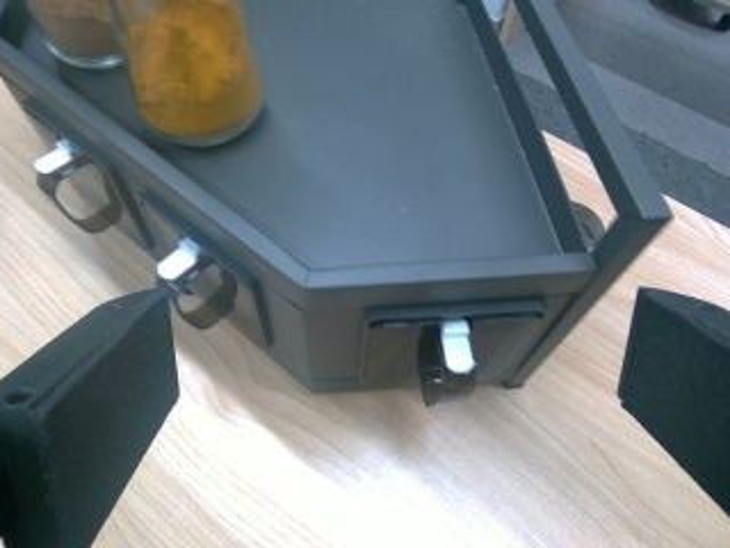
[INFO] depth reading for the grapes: No grapes visible.
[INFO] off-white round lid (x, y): Not visible.
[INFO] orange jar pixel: column 190, row 62
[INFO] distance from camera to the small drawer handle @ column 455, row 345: 21.1 cm.
